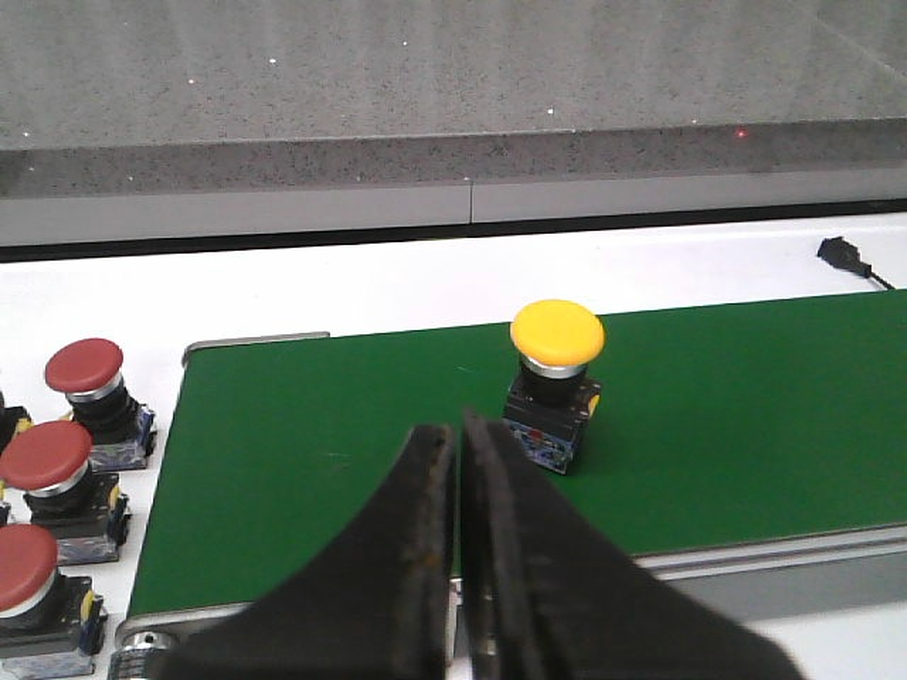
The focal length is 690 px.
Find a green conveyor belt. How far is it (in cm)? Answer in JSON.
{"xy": [751, 421], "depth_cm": 34.4}
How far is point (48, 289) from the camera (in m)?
0.527
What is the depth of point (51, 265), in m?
0.550
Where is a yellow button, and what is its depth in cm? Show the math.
Position in the image: (556, 332)
Edge pixels: (510, 333), (604, 333)
Span in pixels = 604 - 510 = 94 px
True span ≈ 3.9 cm
Distance from the camera = focal length × true span / span in pixels = 690 × 3.9 / 94 = 28.6 cm
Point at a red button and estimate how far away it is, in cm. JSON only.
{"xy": [87, 364], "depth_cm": 36.4}
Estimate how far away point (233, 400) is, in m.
0.354
